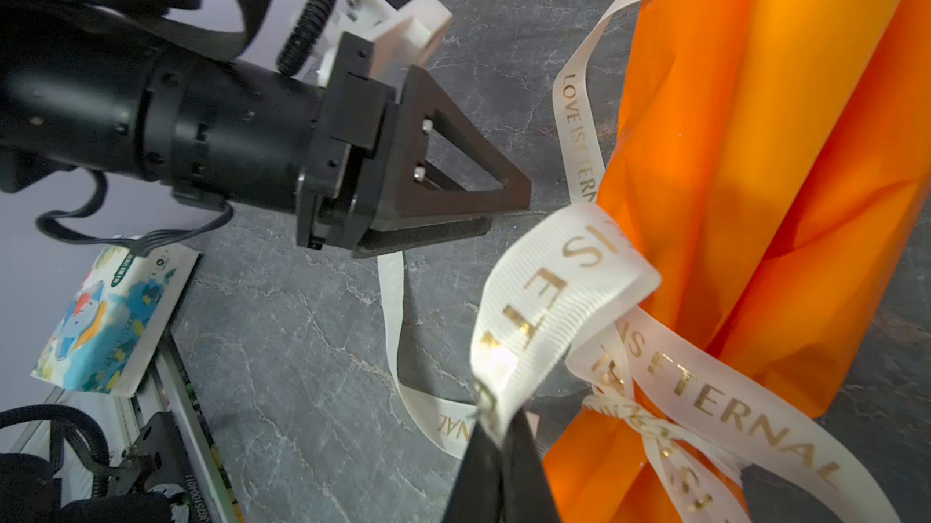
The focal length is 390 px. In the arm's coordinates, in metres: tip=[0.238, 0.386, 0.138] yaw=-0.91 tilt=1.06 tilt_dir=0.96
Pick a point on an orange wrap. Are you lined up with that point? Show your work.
Orange wrap: at (757, 98)
Going straight down, the gripper lands at: (588, 432)
Error right in the picture ≈ 0.092 m
Error up in the picture ≈ 0.111 m
Picture right, in the arm's axes = (cos(yaw), sin(yaw)) = (cos(-0.91), sin(-0.91)) = (0.614, -0.790)
Picture up, in the arm's axes = (-sin(yaw), cos(yaw)) = (0.790, 0.614)
Move = error right × picture right + error up × picture up = 0.092 × (0.614, -0.790) + 0.111 × (0.790, 0.614) = (0.144, -0.005) m
Target = tip + move = (0.238, 0.386) + (0.144, -0.005) = (0.382, 0.381) m
Distance to move = √(0.144² + (-0.005)²) = 0.144 m
Lined up (within 0.02 m)? 0.144 ≥ 0.02, so no
